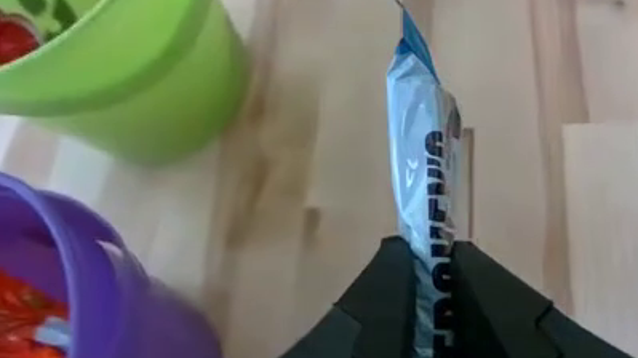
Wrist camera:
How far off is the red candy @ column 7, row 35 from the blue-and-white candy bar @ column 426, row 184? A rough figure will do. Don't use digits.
Twenty-eight centimetres
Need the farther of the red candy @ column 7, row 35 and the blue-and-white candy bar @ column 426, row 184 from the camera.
The red candy
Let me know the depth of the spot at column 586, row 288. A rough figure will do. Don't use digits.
Twenty-one centimetres
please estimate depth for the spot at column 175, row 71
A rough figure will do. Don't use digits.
Twenty-six centimetres
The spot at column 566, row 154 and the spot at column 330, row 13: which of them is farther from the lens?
The spot at column 330, row 13
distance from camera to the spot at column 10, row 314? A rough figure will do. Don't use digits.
Twenty-five centimetres
